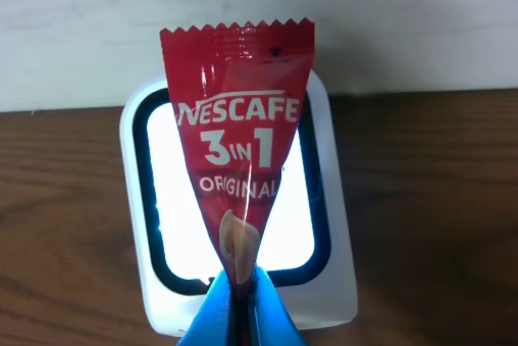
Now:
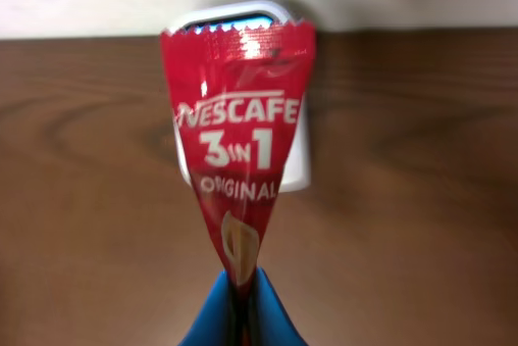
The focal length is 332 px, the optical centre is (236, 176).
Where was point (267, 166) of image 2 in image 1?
moved
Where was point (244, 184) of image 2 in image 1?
moved
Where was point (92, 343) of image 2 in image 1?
out of view
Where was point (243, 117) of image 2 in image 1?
moved
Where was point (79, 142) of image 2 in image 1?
[5, 257]
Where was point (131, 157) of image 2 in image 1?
[78, 281]
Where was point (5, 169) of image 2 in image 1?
out of view
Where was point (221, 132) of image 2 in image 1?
moved
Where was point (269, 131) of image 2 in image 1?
moved
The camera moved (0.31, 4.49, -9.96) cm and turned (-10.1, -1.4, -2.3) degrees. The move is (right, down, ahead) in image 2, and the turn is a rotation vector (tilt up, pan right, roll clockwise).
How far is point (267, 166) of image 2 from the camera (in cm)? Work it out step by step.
Same point in image 1: it moved, so can't triangulate
Depth by eye: about 8.1 cm
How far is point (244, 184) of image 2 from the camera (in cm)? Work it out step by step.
Same point in image 1: it moved, so can't triangulate
Depth by eye: about 8.1 cm
